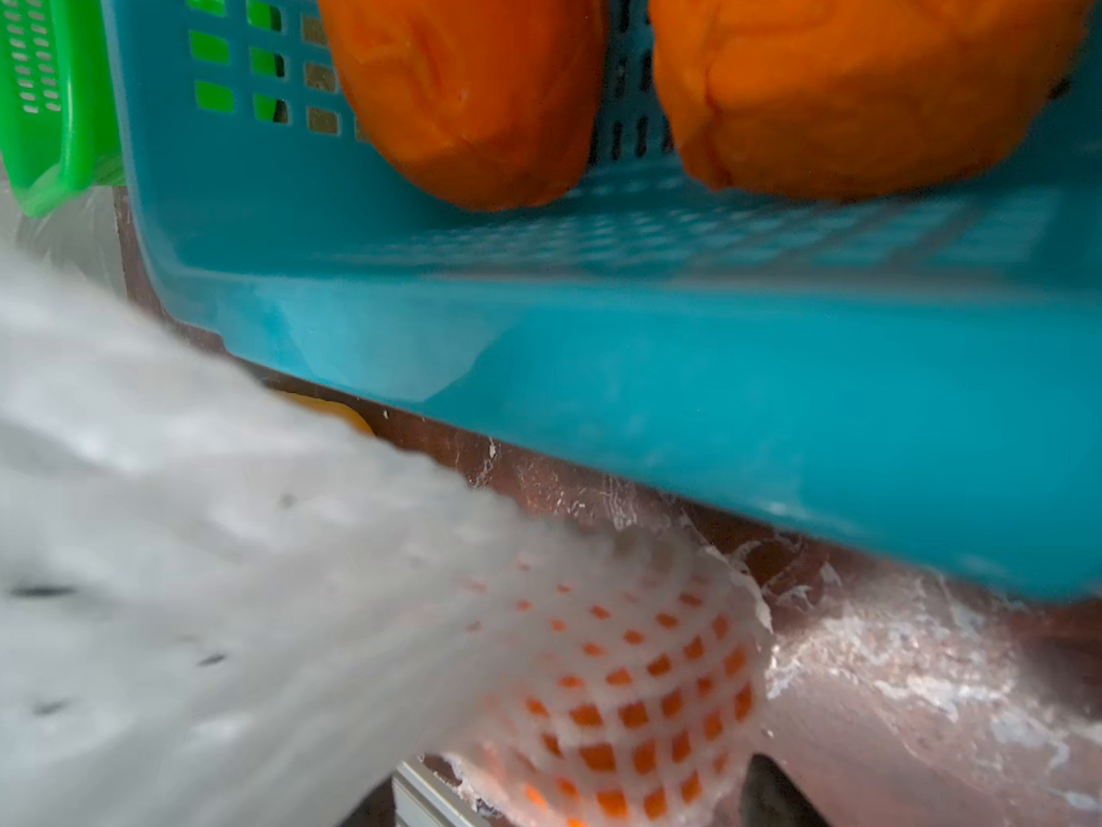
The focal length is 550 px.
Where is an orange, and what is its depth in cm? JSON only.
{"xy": [468, 59], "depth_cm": 11.8}
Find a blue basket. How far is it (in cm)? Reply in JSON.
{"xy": [1023, 378], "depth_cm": 3.2}
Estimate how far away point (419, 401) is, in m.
0.07
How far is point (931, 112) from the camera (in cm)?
7.7
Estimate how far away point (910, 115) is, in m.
0.08
